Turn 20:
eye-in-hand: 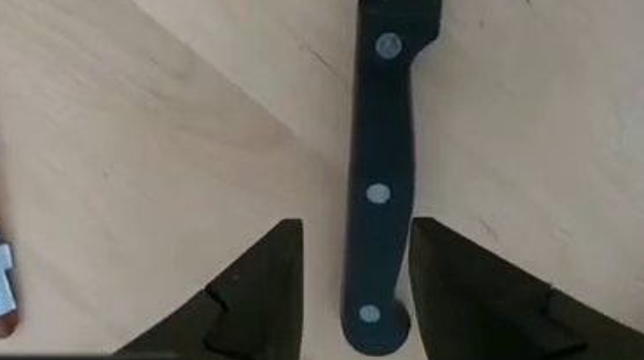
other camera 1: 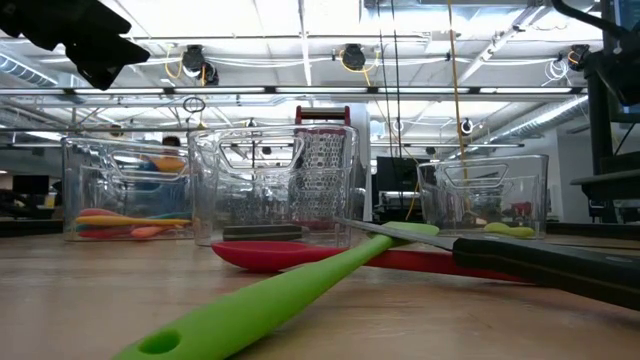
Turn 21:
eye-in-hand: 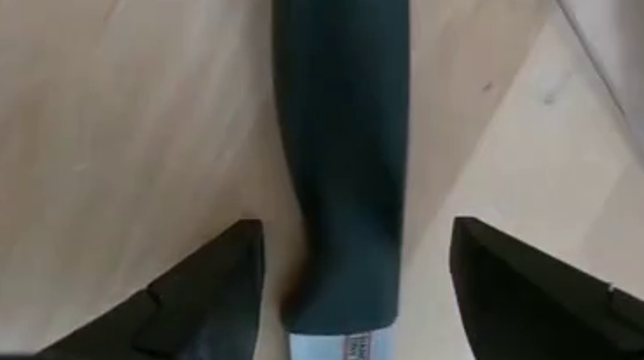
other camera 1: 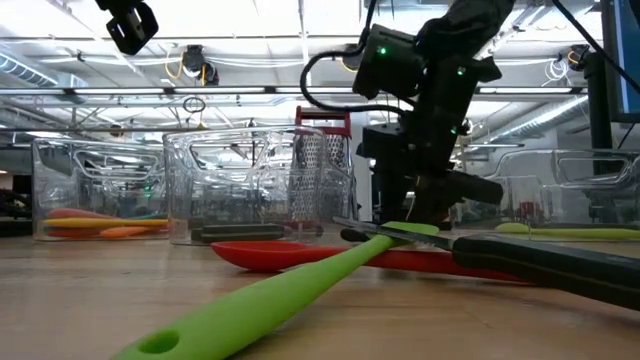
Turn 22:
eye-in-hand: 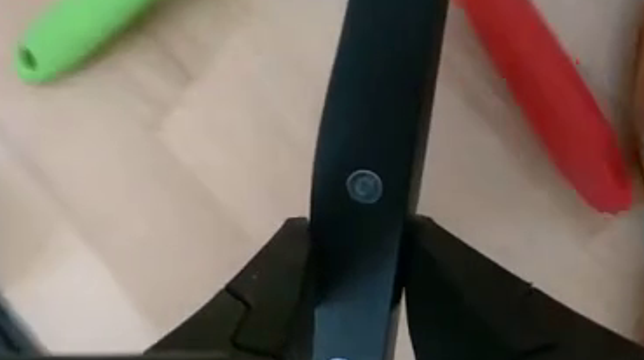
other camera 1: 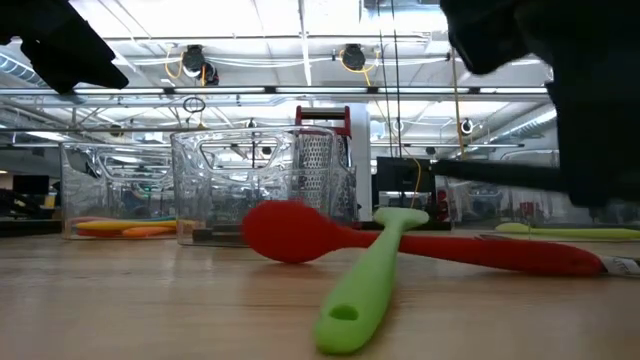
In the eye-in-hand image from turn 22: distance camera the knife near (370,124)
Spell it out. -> Nine centimetres.
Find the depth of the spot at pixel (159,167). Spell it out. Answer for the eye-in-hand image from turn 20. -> Seventeen centimetres.
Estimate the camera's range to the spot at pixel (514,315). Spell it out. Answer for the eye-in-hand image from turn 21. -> Eight centimetres.
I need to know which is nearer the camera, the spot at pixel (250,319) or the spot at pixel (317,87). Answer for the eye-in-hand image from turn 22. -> The spot at pixel (250,319).
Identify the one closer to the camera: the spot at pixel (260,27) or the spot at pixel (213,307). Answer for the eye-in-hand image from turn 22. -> The spot at pixel (213,307).
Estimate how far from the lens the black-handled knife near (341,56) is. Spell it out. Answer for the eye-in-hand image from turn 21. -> Ten centimetres.
